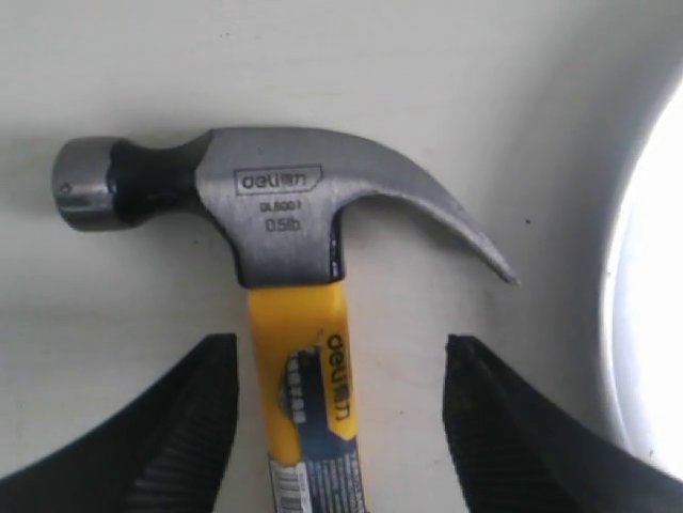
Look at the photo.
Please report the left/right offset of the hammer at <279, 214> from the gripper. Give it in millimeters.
left by 15
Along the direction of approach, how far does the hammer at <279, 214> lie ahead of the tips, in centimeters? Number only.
0.7
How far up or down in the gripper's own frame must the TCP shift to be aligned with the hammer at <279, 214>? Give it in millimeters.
up by 36
